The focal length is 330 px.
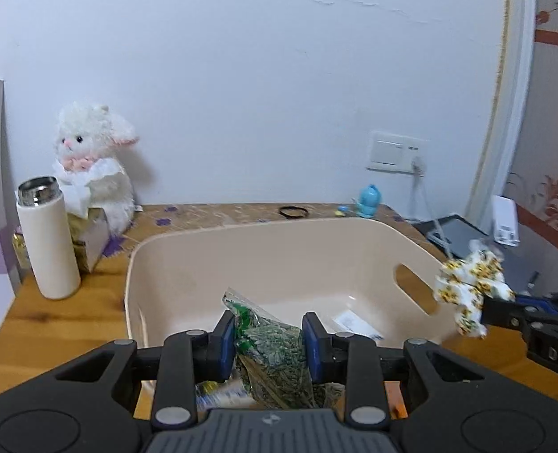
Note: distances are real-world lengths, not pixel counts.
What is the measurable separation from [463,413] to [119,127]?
0.569 metres

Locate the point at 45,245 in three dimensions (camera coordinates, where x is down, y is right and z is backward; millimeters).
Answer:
(21, -282, -329)

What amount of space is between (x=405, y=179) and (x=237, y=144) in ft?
1.396

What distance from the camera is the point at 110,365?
2.96 inches

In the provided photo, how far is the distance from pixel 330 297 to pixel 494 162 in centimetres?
73.8

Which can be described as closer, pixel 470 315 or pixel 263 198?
pixel 470 315

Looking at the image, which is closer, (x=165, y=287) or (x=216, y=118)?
(x=165, y=287)

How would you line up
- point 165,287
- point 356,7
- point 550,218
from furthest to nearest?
point 550,218, point 356,7, point 165,287

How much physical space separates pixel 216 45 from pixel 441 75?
52.6 cm

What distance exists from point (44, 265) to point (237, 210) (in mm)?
396

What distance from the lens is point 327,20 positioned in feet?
1.843

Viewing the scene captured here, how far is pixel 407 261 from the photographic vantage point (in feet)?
1.198

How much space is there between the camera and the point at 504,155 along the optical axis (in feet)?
2.578

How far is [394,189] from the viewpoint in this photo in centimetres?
79.1

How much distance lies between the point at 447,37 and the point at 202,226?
713 mm

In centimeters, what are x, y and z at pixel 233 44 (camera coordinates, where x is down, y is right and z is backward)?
(-33.8, -8.2, -54.5)

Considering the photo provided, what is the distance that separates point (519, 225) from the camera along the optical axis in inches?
30.01

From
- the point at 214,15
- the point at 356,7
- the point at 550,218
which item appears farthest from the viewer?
the point at 550,218

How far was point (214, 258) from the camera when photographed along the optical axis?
0.348 meters

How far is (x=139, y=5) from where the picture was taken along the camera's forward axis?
459mm

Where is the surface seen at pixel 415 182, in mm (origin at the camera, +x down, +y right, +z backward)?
(-115, 351, -798)

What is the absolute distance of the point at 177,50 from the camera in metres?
0.523

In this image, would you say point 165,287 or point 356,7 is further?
point 356,7
